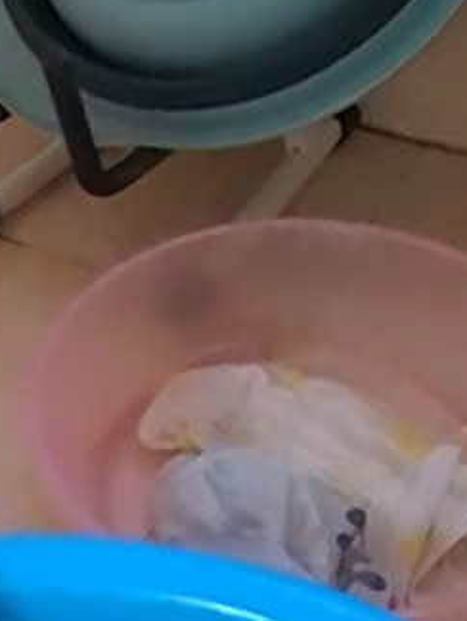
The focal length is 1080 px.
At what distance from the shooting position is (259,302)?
71.1 centimetres

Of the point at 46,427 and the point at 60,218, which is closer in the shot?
the point at 46,427

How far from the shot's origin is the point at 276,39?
2.216ft

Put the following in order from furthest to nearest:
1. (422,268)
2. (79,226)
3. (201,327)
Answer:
(79,226)
(201,327)
(422,268)

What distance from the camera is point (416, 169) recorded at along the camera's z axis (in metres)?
0.96

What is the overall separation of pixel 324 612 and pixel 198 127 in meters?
0.38

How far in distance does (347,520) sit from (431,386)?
4.29 inches

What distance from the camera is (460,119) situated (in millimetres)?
902

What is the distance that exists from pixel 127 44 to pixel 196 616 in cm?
41.3

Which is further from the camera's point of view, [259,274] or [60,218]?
[60,218]

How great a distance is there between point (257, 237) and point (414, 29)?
0.16 meters

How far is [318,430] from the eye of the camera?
2.072 feet

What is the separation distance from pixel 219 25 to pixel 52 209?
0.23m

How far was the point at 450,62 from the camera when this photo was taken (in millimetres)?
875

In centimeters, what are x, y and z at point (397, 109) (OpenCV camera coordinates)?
(14.0, -17.3, 93.8)

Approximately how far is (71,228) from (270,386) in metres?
0.24

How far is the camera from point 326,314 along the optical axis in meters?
0.69

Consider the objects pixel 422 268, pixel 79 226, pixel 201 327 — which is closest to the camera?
pixel 422 268

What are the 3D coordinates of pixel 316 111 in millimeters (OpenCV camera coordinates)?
(54, -129, 703)

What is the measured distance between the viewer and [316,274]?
690mm

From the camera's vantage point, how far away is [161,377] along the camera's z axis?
67.9 cm

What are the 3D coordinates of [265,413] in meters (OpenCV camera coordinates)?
(0.018, 0.061, 0.648)
